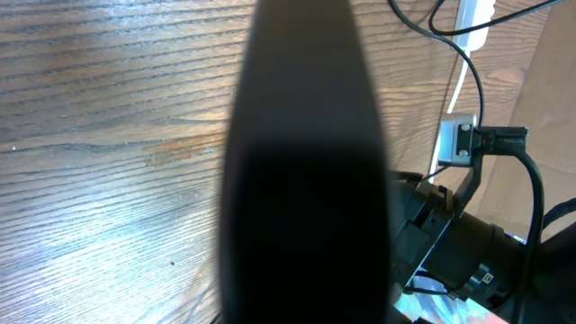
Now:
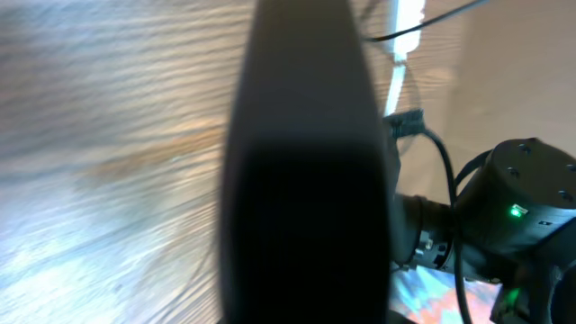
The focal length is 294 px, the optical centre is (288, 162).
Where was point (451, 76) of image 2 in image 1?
[521, 80]
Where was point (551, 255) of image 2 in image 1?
moved
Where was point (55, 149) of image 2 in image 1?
[133, 123]
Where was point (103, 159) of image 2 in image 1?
[172, 137]
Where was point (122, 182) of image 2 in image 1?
[187, 160]
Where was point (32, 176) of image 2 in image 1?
[112, 147]
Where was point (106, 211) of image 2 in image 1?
[170, 187]
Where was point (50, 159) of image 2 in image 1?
[128, 132]
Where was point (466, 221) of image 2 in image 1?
moved
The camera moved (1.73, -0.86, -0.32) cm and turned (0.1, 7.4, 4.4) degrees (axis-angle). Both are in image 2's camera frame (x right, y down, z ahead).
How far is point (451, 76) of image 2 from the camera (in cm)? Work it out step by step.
Same point in image 1: (521, 80)
Lens distortion: small
With the camera's turn undone = (521, 80) rotated by (-0.1, -7.4, -4.4) degrees = (458, 73)
Parallax in x = 458 − 451 = 7 px, too small to triangulate
Depth by eye ≈ 75.1 cm
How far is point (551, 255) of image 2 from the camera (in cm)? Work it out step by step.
Same point in image 1: it moved, so can't triangulate
Depth by eye ≈ 18.8 cm
